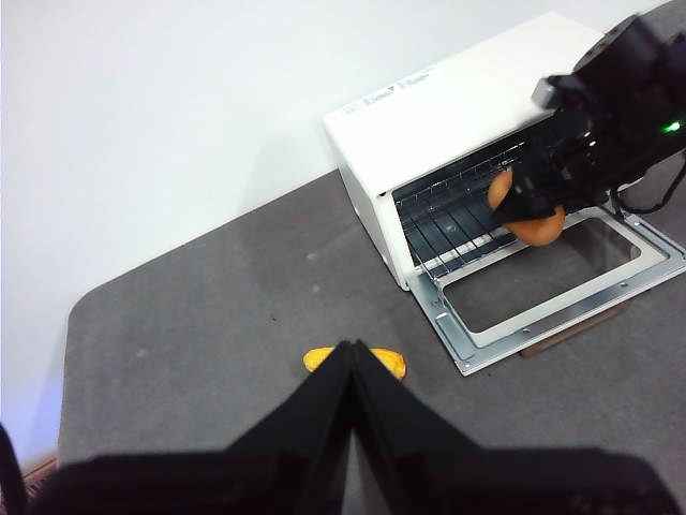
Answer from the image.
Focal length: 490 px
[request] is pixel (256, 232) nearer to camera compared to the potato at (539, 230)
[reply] no
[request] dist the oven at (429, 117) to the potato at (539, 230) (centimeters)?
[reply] Close to 18.6 centimeters.
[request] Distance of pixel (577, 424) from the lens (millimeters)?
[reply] About 503 millimeters from the camera.
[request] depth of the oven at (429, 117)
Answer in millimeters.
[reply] Close to 589 millimeters.
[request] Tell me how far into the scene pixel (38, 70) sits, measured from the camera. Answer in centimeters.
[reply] Looks like 66.6 centimeters.
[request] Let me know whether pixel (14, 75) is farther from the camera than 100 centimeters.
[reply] no
